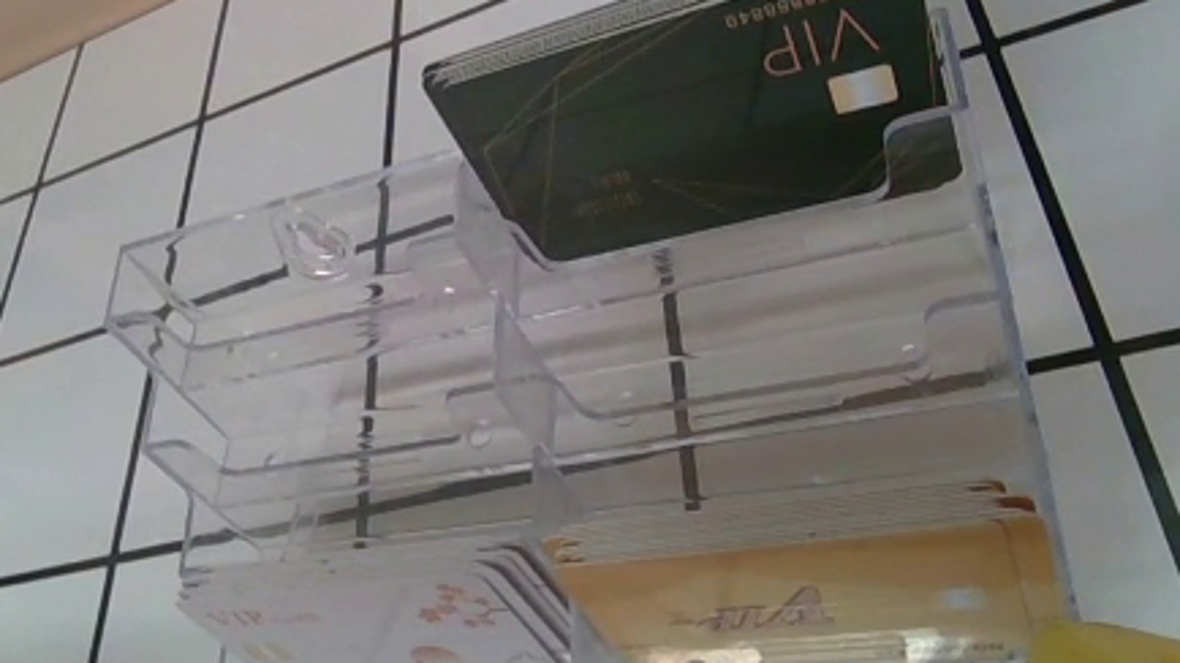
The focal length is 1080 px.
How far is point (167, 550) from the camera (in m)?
0.349
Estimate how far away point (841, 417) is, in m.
0.259
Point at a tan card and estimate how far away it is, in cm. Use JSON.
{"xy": [795, 612], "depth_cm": 21.9}
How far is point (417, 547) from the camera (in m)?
0.237
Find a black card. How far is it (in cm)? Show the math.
Location: (686, 118)
Endpoints: (482, 179), (930, 36)
Apparent span = √((930 − 482)² + (179 − 36)²) = 470 px
Physical span ≈ 8.9 cm
Depth = focal length × physical span ÷ apparent span = 1080 × 8.9 ÷ 470 = 20.5 cm
